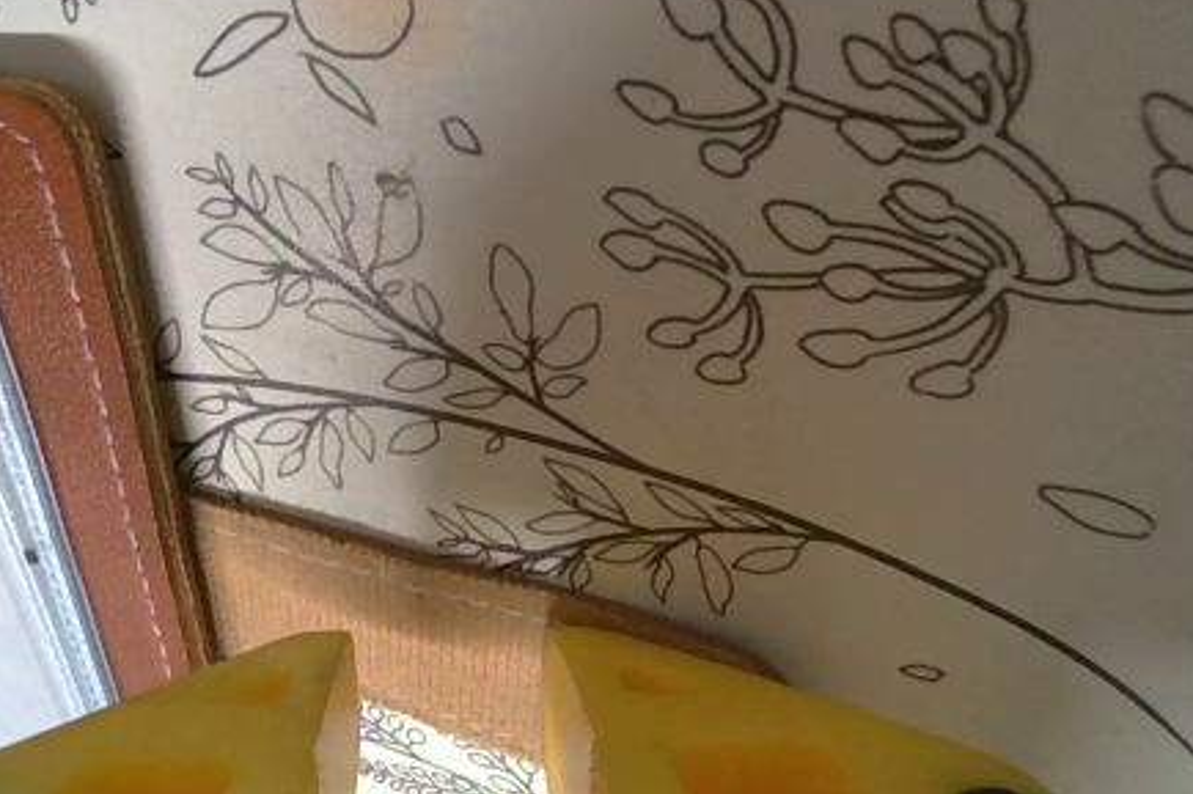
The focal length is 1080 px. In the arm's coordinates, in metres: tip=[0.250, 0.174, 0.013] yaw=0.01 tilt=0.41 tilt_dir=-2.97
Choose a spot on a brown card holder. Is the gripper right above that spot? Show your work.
Brown card holder: pixel (449, 638)
Going straight down, the gripper lands at: (473, 642)
Error right in the picture: about -0.002 m
Error up in the picture: about 0.000 m
Picture right, in the arm's axes = (cos(yaw), sin(yaw)) = (cos(0.01), sin(0.01)) = (1.000, 0.010)
Picture up, in the arm's axes = (-sin(yaw), cos(yaw)) = (-0.010, 1.000)
Move = error right * picture right + error up * picture up = -0.002 * (1.000, 0.010) + 0.000 * (-0.010, 1.000) = (-0.002, 0.000) m
New position = tip + move = (0.250, 0.174) + (-0.002, 0.000) = (0.248, 0.174) m
Length of the move = sqrt((-0.002)^2 + 0.000^2) = 0.002 m
Lined up (within 0.02 m)? 0.002 < 0.02, so yes
